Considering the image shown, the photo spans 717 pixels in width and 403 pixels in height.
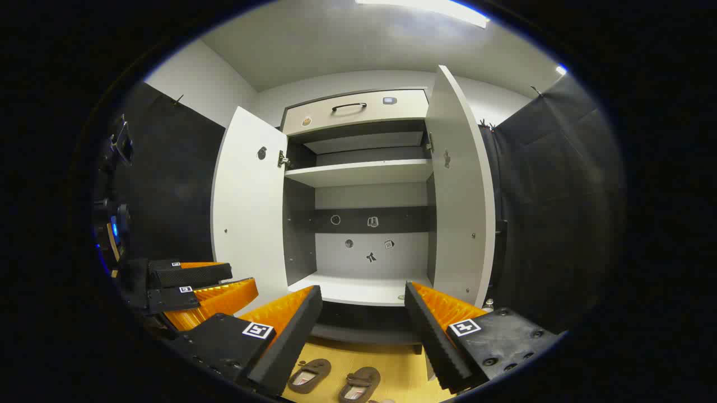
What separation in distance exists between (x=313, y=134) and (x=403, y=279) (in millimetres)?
715

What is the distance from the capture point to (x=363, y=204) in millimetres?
783

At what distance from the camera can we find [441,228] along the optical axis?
399 mm

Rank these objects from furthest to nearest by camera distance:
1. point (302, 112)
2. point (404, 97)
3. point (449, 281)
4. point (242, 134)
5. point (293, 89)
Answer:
point (293, 89), point (302, 112), point (404, 97), point (242, 134), point (449, 281)

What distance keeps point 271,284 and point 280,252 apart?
12.2 cm

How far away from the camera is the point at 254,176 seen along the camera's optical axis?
0.407m

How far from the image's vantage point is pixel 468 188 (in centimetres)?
23.4

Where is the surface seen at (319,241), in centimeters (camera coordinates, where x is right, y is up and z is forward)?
(-19.0, -18.9, 80.6)

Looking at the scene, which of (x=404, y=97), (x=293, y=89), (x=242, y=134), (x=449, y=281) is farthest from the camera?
(x=293, y=89)

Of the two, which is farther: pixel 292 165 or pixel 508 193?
pixel 508 193

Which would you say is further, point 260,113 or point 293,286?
point 260,113

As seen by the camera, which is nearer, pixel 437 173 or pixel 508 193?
pixel 437 173

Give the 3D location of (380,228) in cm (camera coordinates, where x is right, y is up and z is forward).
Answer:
(8.5, -10.8, 75.7)

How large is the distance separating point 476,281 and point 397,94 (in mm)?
601

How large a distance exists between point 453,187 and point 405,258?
0.508 meters

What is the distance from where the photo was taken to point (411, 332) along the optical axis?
0.451 m

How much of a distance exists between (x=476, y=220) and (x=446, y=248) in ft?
0.545

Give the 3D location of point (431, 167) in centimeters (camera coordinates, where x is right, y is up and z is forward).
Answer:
(22.0, 13.4, 51.1)

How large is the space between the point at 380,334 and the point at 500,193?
113.8 centimetres

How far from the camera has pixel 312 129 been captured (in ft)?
1.741

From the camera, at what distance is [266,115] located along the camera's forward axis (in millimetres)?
1464

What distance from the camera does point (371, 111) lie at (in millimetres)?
489

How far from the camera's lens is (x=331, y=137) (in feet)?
1.983
